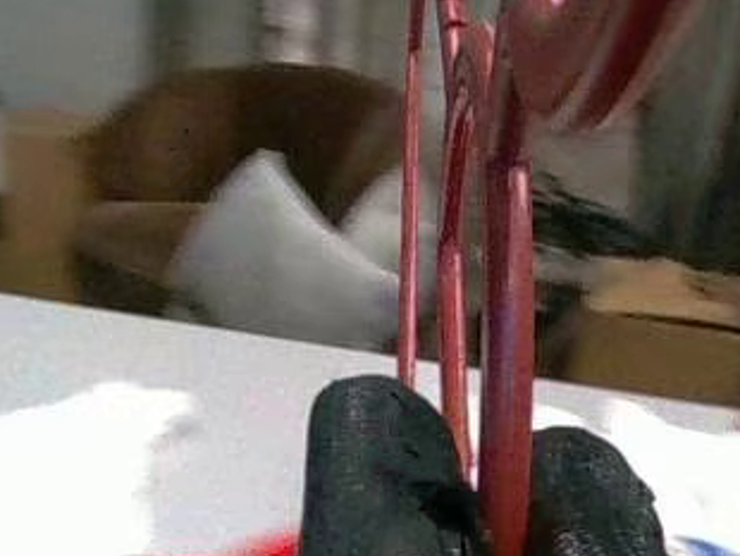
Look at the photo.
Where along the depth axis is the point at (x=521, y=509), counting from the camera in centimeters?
roughly 7 centimetres
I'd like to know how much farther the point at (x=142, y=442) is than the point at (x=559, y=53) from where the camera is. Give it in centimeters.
roughly 46 centimetres
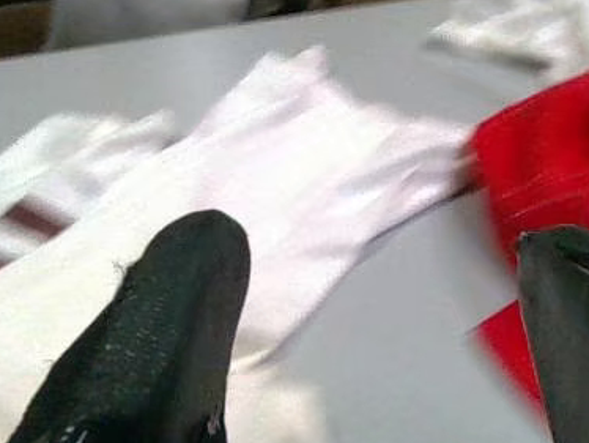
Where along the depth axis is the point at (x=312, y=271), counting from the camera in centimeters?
roughly 31 centimetres
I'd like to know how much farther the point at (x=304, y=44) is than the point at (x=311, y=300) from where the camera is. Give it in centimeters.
roughly 28 centimetres
